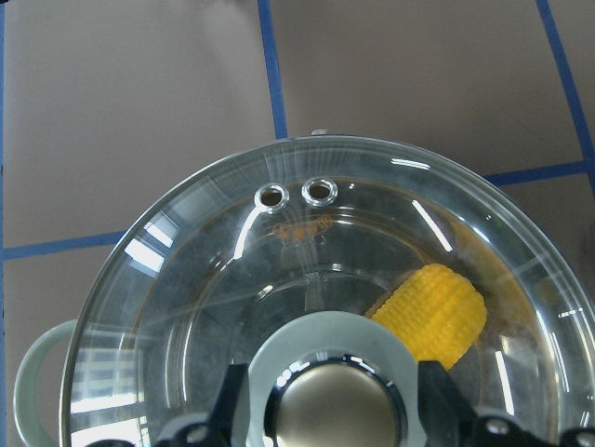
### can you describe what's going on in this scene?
a round pot with a clear lid sits on a grey-brown tiled surface with blue lines between the tiles. a yellow piece that looks like corn on the cob is visible through the lid. dark gripper fingers are at the bottom of the view, on either side of the lid's shiny round knob.

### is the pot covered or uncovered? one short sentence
the pot is covered with a clear lid.

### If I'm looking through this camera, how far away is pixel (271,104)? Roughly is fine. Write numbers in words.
Three hundred sixty millimetres

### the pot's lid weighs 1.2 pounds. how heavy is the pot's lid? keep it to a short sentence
the pot's lid weighs 1.2 pounds.

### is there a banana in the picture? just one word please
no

